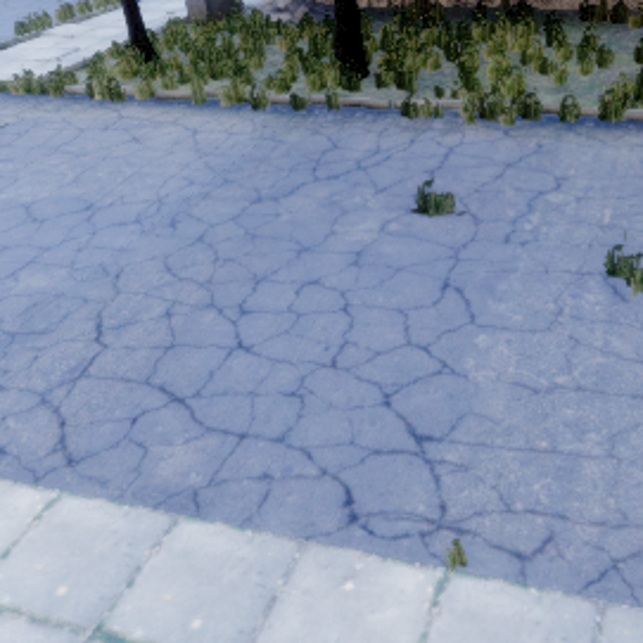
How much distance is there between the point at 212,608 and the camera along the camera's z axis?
4.90m

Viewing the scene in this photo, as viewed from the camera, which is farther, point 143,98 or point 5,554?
point 143,98

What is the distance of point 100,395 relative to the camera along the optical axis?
23.1 feet

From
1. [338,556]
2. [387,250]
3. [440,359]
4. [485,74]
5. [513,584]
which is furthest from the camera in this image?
[485,74]

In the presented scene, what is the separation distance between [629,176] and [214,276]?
17.9 feet

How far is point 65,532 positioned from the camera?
5677 mm

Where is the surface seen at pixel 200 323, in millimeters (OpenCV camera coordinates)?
(-1132, 38, 7832)

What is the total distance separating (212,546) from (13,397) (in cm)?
282

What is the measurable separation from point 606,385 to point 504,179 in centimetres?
454

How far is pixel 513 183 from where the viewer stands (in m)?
9.78

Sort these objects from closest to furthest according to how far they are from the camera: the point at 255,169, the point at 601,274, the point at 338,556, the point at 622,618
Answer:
the point at 622,618, the point at 338,556, the point at 601,274, the point at 255,169

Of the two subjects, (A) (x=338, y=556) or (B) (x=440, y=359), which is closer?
(A) (x=338, y=556)

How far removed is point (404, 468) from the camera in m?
5.67

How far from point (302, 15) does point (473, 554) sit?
16769 millimetres

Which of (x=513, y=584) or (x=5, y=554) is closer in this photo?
(x=513, y=584)

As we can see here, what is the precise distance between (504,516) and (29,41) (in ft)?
61.0

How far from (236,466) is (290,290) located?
263cm

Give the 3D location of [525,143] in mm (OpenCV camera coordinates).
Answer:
(3048, -2609, 10927)

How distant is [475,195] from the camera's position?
9.60 meters

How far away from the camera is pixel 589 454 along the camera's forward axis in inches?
216

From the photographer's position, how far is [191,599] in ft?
16.4

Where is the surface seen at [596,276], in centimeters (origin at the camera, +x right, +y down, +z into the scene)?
(290, -47, 759)

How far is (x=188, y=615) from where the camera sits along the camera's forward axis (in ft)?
16.0
